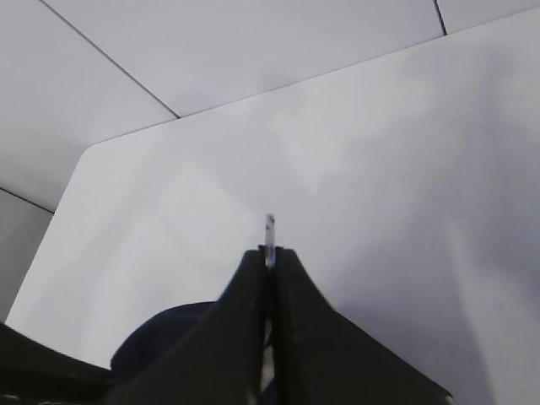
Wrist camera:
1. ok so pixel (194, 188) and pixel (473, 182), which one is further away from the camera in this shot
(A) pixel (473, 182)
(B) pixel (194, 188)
(B)
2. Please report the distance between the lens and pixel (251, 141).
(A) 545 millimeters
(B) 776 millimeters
(A)
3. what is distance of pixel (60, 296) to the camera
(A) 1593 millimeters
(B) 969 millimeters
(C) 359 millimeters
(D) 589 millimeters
(D)
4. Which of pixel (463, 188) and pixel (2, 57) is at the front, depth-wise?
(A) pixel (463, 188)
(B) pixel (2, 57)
(A)
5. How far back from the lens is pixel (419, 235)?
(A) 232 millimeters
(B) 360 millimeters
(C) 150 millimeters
(B)
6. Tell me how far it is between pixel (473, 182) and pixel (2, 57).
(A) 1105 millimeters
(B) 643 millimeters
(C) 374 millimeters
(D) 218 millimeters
(B)
